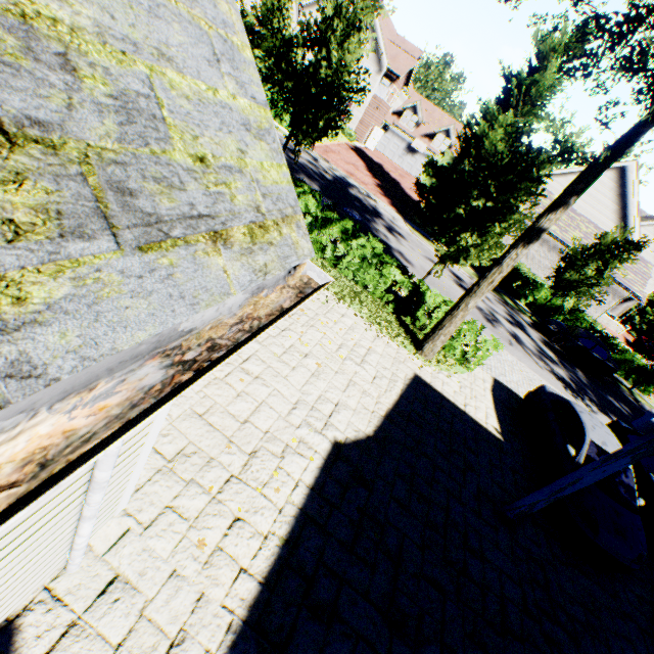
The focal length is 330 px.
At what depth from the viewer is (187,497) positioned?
3986 millimetres

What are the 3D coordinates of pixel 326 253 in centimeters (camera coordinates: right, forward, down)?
(-2, 1128, -252)

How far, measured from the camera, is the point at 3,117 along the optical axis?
83cm

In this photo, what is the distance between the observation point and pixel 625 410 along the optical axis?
60.1ft

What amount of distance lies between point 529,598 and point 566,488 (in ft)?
6.37

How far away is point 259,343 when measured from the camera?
21.7ft

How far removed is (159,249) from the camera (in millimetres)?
1183

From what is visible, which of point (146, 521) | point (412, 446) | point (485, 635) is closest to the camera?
point (146, 521)

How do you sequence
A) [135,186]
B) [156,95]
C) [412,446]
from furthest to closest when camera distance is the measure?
[412,446]
[156,95]
[135,186]

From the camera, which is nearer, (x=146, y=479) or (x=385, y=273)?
(x=146, y=479)

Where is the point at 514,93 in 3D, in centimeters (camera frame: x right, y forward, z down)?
(1219, 2125, -1517)

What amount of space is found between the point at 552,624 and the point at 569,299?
20.5m

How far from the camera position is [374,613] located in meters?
4.14

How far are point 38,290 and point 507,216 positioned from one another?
13195 mm

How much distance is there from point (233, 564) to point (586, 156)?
79.0 m

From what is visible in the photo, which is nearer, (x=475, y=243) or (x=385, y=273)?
(x=385, y=273)

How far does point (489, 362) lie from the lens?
495 inches

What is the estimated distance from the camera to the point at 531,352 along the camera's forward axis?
16.9 meters

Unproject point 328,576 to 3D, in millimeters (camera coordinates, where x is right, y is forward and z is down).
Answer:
(20, 4164, 3182)

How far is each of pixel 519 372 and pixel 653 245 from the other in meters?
39.0

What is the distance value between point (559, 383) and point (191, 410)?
54.9 feet

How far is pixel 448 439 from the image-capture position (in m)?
7.61

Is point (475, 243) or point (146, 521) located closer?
point (146, 521)
